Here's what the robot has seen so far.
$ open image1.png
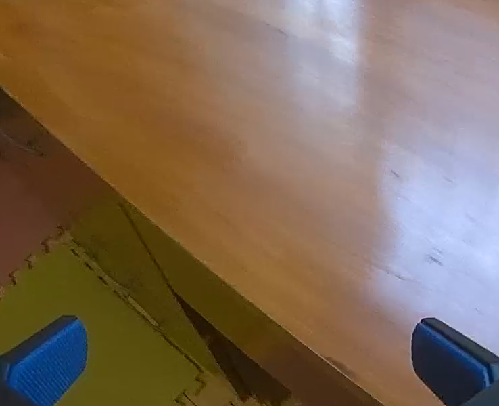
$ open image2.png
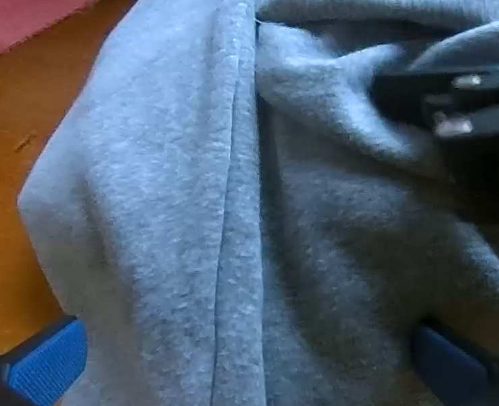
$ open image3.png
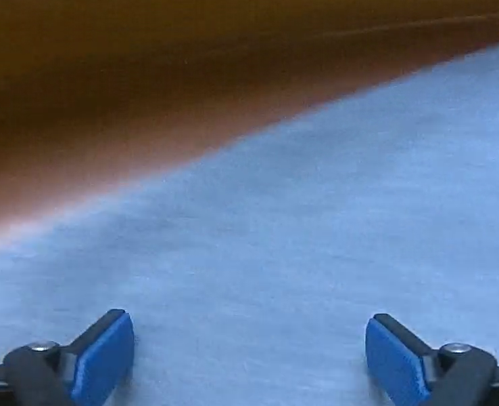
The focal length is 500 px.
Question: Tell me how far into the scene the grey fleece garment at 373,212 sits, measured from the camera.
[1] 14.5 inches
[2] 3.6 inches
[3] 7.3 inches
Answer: 3

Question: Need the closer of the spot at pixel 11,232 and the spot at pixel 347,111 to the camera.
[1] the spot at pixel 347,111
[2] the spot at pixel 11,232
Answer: 2

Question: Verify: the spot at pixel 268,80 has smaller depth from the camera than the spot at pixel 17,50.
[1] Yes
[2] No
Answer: 2

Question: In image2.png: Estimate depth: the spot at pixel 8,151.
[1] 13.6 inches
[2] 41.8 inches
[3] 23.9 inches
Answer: 1

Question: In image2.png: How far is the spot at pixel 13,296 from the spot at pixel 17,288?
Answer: 0.2 inches

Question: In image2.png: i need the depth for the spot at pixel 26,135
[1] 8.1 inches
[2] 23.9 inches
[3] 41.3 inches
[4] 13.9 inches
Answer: 4

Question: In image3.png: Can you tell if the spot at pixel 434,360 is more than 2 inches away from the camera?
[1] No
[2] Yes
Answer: 2

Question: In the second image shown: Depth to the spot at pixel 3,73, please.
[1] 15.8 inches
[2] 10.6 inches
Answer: 1

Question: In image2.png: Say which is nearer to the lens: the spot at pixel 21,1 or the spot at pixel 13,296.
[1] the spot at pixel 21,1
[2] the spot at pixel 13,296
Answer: 2

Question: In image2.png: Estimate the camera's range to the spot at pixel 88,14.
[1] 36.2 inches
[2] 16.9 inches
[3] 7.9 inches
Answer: 2

